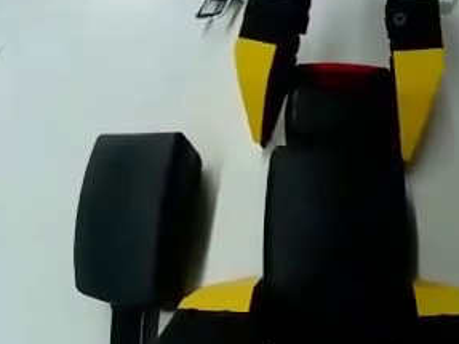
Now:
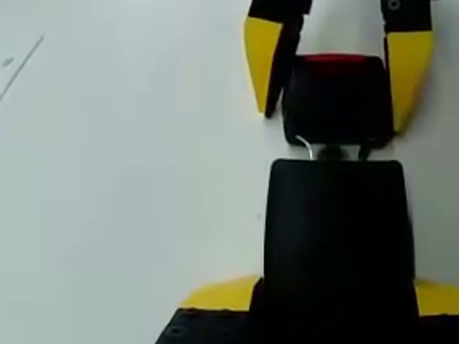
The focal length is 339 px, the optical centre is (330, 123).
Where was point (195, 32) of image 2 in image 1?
[104, 35]
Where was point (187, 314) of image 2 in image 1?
on the gripper
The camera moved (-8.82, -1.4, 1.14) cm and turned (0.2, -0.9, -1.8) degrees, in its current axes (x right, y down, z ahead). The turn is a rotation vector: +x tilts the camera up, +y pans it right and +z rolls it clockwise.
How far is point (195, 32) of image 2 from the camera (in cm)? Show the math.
In image 1: (104, 35)
Lens distortion: too large to triangulate
Estimated depth ≈ 22.8 cm
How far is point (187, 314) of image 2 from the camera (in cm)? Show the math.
In image 1: it moves with the camera, so can't triangulate
Estimated depth ≈ 8.0 cm
